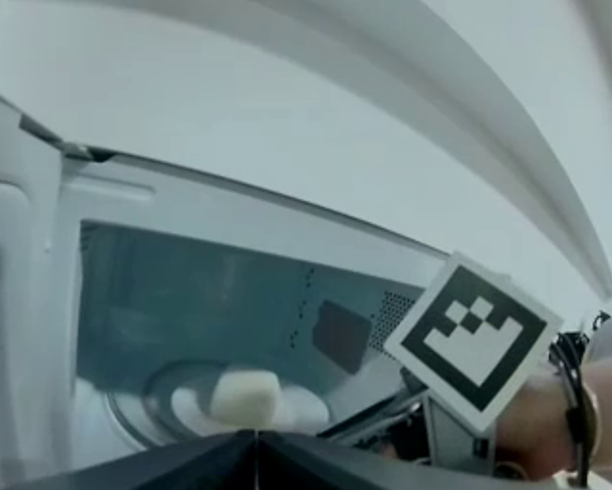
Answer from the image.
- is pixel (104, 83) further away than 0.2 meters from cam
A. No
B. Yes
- B
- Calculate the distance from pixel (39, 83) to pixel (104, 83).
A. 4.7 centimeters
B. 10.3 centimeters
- B
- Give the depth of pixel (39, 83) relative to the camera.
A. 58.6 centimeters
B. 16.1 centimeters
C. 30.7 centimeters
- C
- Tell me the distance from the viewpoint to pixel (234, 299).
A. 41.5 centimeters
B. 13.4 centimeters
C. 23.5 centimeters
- A
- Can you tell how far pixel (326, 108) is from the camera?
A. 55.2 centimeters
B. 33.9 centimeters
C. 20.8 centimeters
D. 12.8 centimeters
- A
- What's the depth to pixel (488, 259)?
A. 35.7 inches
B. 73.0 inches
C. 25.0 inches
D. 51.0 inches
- A
